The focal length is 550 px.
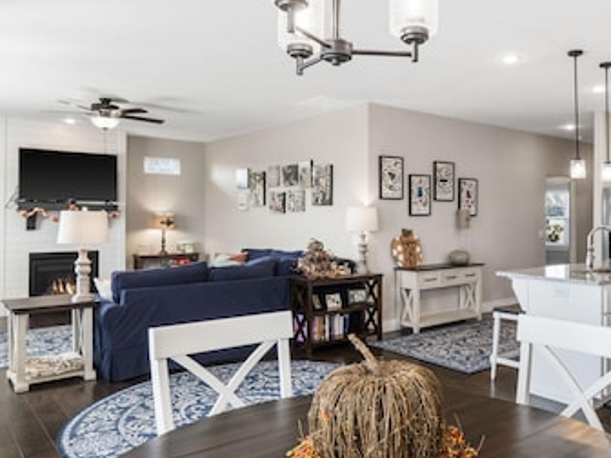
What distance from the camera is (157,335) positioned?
196cm

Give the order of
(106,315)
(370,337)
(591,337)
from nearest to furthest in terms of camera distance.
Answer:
(591,337), (106,315), (370,337)

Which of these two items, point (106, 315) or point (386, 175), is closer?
point (106, 315)

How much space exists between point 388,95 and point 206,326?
4.42 m

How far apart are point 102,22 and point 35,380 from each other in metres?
2.76

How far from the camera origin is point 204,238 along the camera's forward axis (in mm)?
9988

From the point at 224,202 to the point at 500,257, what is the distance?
4609mm

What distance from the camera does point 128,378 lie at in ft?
15.8

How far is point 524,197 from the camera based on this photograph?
25.5ft

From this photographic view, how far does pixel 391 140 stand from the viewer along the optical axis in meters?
6.42

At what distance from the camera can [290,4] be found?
144cm

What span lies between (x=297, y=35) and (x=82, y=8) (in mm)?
2693

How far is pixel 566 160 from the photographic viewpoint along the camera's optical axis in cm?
852

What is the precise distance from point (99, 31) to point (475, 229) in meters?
5.00

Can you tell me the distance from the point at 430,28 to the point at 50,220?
8.03 metres

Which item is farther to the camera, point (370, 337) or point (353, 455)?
point (370, 337)

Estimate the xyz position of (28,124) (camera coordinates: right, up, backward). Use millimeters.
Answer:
(-3729, 1468, -8398)

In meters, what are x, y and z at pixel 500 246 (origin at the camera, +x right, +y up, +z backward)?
(2.81, -0.25, -7.50)

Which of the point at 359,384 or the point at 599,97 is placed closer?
the point at 359,384

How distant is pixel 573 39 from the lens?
3.76m

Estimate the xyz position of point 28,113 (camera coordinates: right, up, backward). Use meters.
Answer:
(-3.50, 1.52, -7.87)

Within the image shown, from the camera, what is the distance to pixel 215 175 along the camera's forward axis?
32.0ft

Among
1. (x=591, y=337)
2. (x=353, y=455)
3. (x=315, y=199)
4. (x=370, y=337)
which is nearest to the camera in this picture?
(x=353, y=455)
